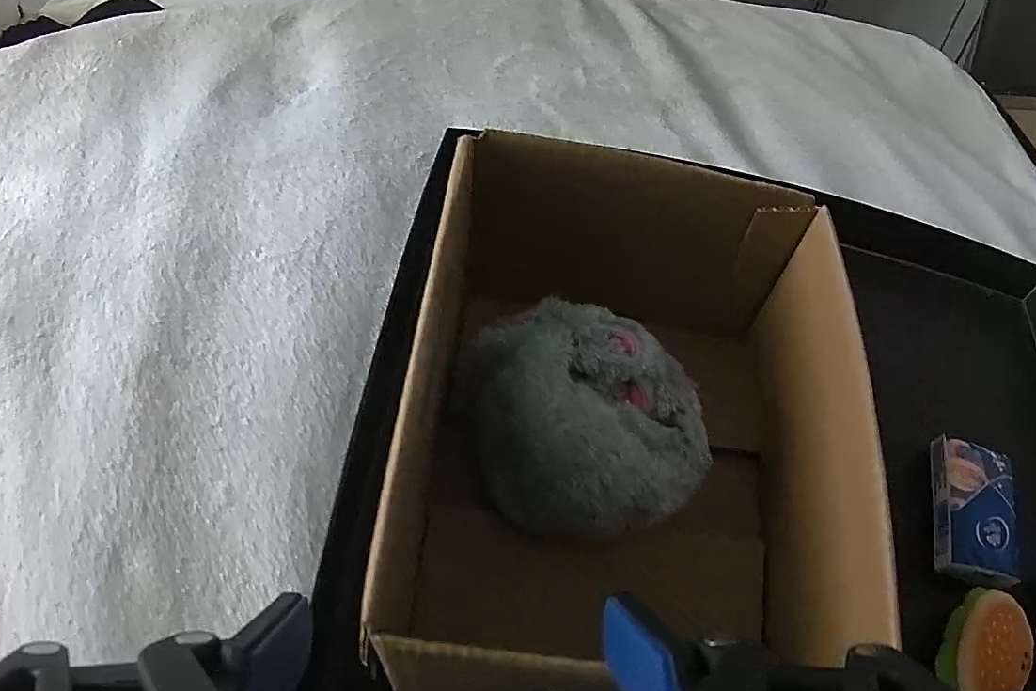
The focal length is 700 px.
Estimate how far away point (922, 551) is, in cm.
26.9
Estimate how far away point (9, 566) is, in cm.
25.5
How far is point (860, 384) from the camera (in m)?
0.196
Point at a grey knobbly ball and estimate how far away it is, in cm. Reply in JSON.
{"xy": [589, 438], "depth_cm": 21.6}
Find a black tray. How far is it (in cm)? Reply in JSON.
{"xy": [971, 350], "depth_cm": 32.1}
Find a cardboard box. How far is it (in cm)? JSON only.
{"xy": [479, 617], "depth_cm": 24.2}
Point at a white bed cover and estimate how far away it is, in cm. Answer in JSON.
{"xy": [46, 311], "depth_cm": 32.2}
